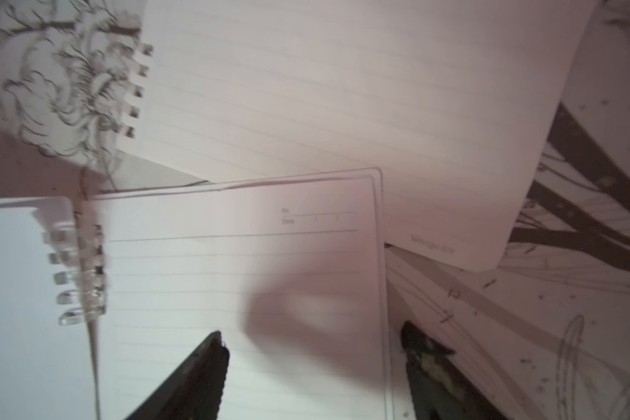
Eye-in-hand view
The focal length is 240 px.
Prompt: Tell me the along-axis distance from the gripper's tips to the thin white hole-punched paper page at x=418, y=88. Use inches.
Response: 1.6 inches

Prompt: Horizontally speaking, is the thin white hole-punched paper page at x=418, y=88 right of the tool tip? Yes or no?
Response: yes

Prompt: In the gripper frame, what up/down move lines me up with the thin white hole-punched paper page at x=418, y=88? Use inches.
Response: up by 3.4 inches

